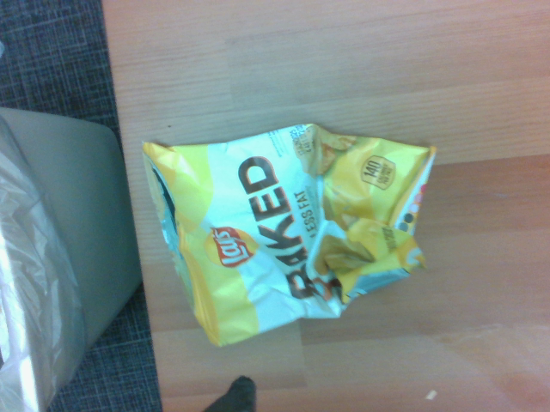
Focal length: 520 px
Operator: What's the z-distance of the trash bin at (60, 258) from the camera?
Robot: Estimated at 46.6 cm.
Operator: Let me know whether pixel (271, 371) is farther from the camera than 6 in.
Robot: yes
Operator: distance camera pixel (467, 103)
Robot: Close to 29.7 cm.
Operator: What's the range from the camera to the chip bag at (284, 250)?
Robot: It's 28.0 cm away.
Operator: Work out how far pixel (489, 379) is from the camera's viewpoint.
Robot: About 31.4 cm from the camera.
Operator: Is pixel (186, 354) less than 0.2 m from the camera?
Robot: no
